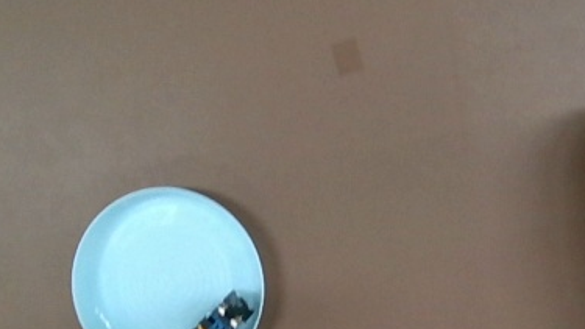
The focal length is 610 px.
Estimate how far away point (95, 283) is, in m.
0.581
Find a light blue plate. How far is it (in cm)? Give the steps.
Position in the image: (161, 254)
Endpoints: (72, 286), (262, 286)
Size in pixels = 262 − 72 = 190 px
Physical size ≈ 18.3 cm
Distance from the camera = focal length × physical size ÷ size in pixels = 610 × 18.3 ÷ 190 = 58.8 cm
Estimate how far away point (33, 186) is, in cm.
58.5
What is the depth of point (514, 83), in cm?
54.3
